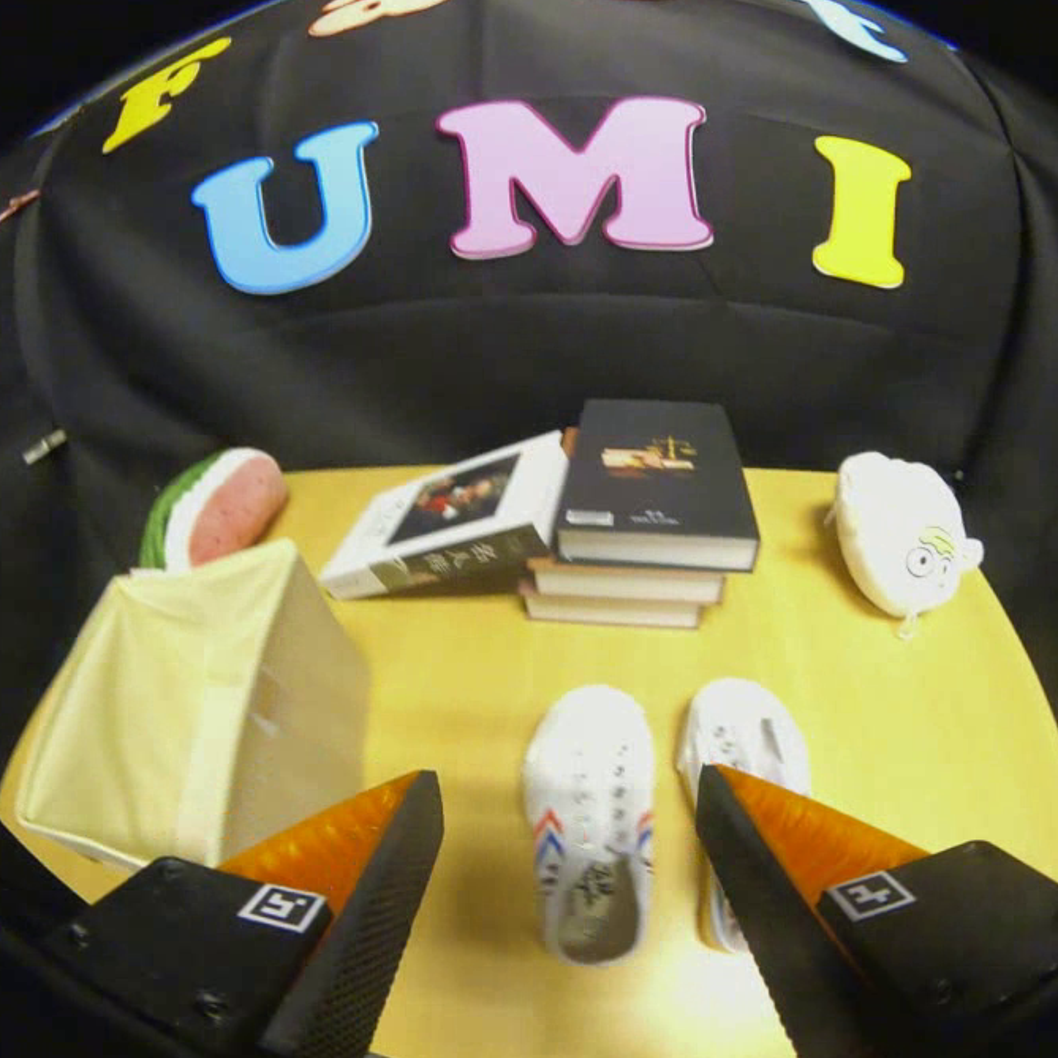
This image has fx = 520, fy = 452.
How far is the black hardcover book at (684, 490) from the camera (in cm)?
47.5
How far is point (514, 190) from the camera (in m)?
0.527
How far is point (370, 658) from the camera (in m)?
0.476
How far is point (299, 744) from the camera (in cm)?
28.9
